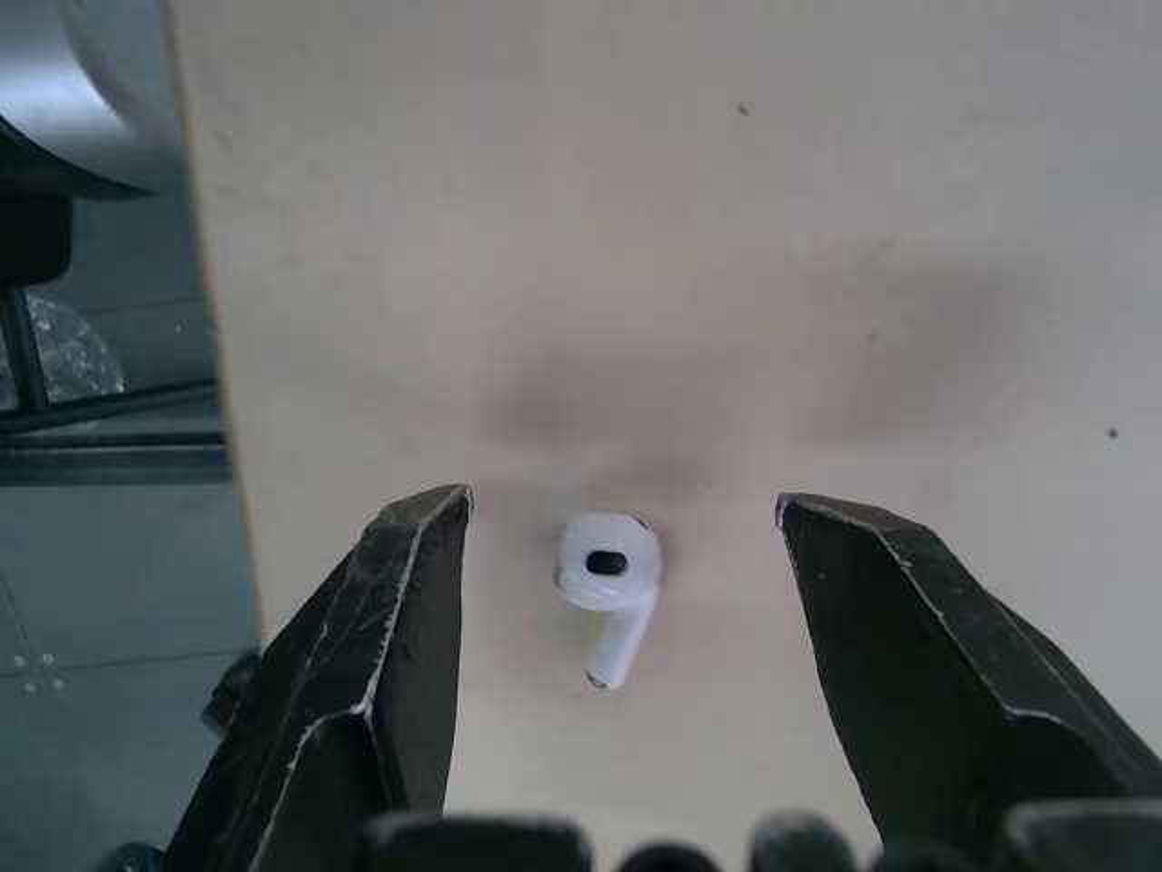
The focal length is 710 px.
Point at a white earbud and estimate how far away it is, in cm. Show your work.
Position in the image: (607, 554)
Opposite edges: (564, 595), (654, 606)
Size in the image = sqrt((654 - 564)**2 + (606 - 595)**2) = 91 px
Physical size ~ 1.4 cm
Depth = focal length * physical size / size in the image = 710 * 1.4 / 91 = 10.9 cm
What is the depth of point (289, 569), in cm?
11.1
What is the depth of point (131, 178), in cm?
22.7
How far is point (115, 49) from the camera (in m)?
0.190
